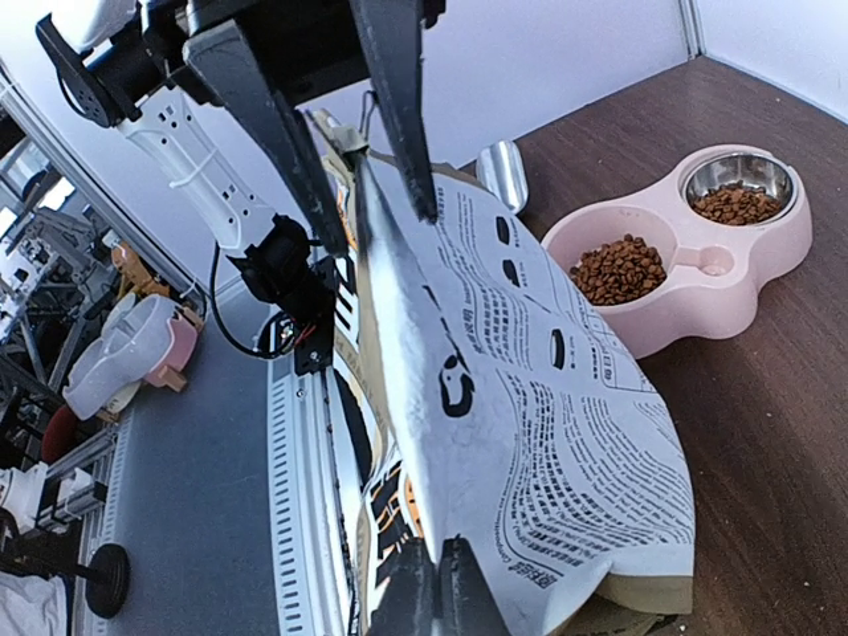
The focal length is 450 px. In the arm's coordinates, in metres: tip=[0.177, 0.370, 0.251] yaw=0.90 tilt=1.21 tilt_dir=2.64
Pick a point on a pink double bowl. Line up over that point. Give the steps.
Pink double bowl: pixel (717, 264)
Spot straight below the gripper: (580, 614)
Offset right in the image: about 0.174 m
Offset up in the image: about 0.226 m
Image right, in the arm's axes = (cos(yaw), sin(yaw)) = (cos(0.90), sin(0.90)) = (0.622, 0.783)
Image up, in the arm's axes = (-sin(yaw), cos(yaw)) = (-0.783, 0.622)
Move = offset right * image right + offset up * image up = 0.174 * (0.622, 0.783) + 0.226 * (-0.783, 0.622) = (-0.069, 0.277) m
Goal = tip + move = (0.177, 0.370) + (-0.069, 0.277) = (0.108, 0.647) m
Distance to move = sqrt((-0.069)^2 + 0.277^2) = 0.285 m
Lined up before moving (within 0.02 m)? 0.285 >= 0.02, so no
